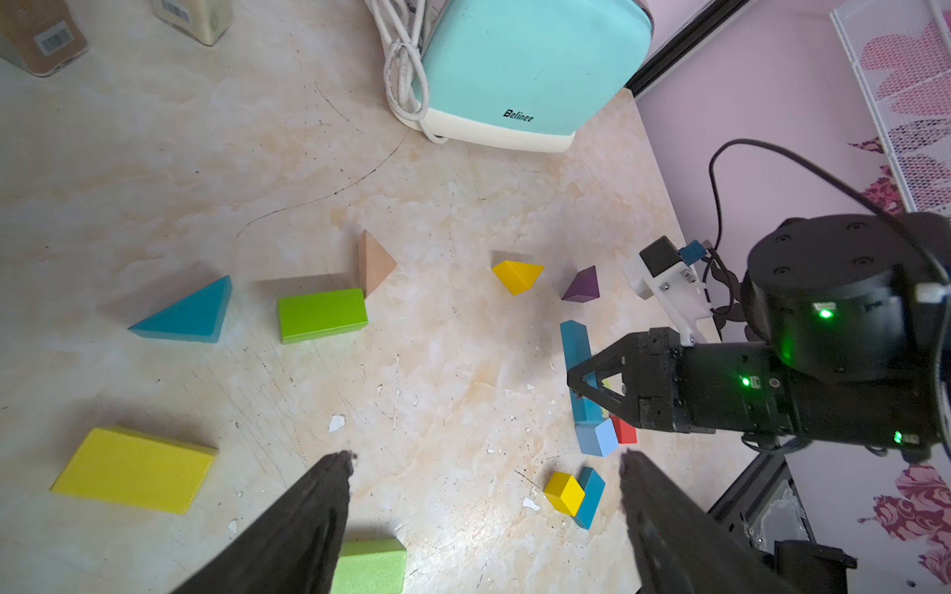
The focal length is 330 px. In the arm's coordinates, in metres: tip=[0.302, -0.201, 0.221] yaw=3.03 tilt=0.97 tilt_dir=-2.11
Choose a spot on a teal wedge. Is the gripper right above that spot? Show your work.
Teal wedge: at (190, 314)
Spot straight below the gripper: (344, 443)
Offset right in the image ≈ -0.109 m
Offset up in the image ≈ 0.073 m
Image right, in the arm's axes = (cos(yaw), sin(yaw)) = (cos(3.03), sin(3.03)) = (-0.994, 0.111)
Image up, in the arm's axes = (-sin(yaw), cos(yaw)) = (-0.111, -0.994)
Move = offset right × image right + offset up × image up = -0.109 × (-0.994, 0.111) + 0.073 × (-0.111, -0.994) = (0.100, -0.085) m
Goal = tip + move = (0.302, -0.201) + (0.100, -0.085) = (0.402, -0.286) m
Distance to move = √(0.100² + (-0.085)²) = 0.131 m
Lined up (within 0.02 m)? 0.131 ≥ 0.02, so no
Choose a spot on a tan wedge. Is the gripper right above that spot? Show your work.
Tan wedge: at (376, 262)
Spot straight below the gripper: (344, 443)
Offset right in the image ≈ 0.001 m
Offset up in the image ≈ 0.133 m
Image right, in the arm's axes = (cos(yaw), sin(yaw)) = (cos(3.03), sin(3.03)) = (-0.994, 0.111)
Image up, in the arm's axes = (-sin(yaw), cos(yaw)) = (-0.111, -0.994)
Move = offset right × image right + offset up × image up = 0.001 × (-0.994, 0.111) + 0.133 × (-0.111, -0.994) = (-0.016, -0.132) m
Goal = tip + move = (0.302, -0.201) + (-0.016, -0.132) = (0.286, -0.333) m
Distance to move = √((-0.016)² + (-0.132)²) = 0.133 m
Lined up (within 0.02 m)? 0.133 ≥ 0.02, so no
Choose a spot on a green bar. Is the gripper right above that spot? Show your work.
Green bar: at (321, 314)
Spot straight below the gripper: (344, 443)
Offset right in the image ≈ -0.035 m
Offset up in the image ≈ 0.085 m
Image right, in the arm's axes = (cos(yaw), sin(yaw)) = (cos(3.03), sin(3.03)) = (-0.994, 0.111)
Image up, in the arm's axes = (-sin(yaw), cos(yaw)) = (-0.111, -0.994)
Move = offset right × image right + offset up × image up = -0.035 × (-0.994, 0.111) + 0.085 × (-0.111, -0.994) = (0.025, -0.088) m
Goal = tip + move = (0.302, -0.201) + (0.025, -0.088) = (0.327, -0.289) m
Distance to move = √(0.025² + (-0.088)²) = 0.091 m
Lined up (within 0.02 m)? 0.091 ≥ 0.02, so no
